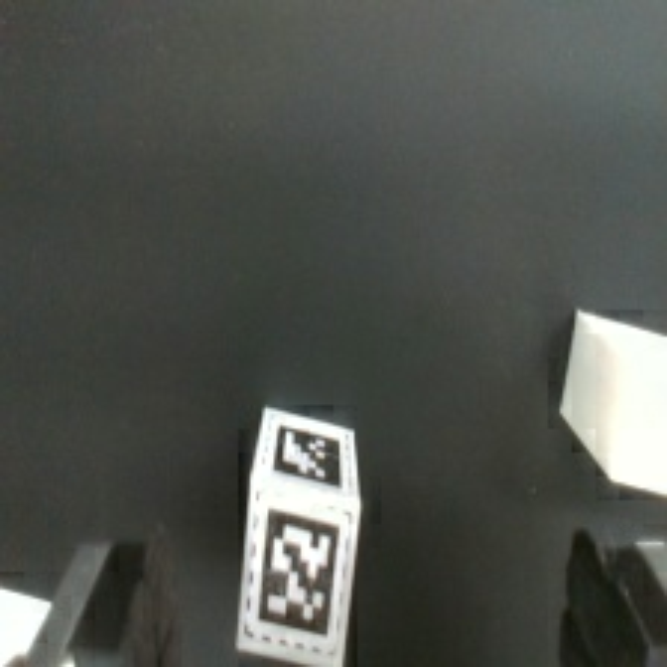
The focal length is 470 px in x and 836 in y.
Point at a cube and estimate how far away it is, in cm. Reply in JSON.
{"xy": [305, 504], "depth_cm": 13.4}
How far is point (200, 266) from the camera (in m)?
0.15
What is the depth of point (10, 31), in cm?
14.1
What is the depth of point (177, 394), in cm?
15.8
